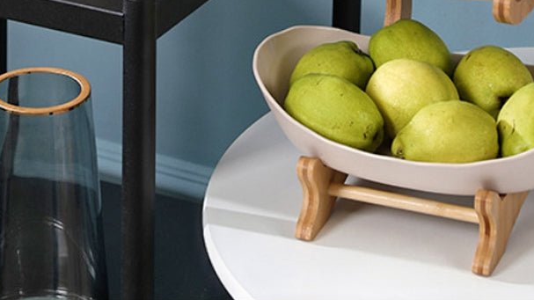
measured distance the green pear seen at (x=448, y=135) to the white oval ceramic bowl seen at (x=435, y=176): 0.03m
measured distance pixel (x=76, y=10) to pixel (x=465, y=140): 0.35m
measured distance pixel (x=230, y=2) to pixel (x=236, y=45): 0.06m
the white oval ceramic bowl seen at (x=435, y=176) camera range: 1.76m
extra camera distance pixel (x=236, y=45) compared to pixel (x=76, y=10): 0.75m
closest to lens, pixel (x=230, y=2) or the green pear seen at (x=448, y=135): The green pear seen at (x=448, y=135)
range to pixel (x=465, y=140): 1.76m
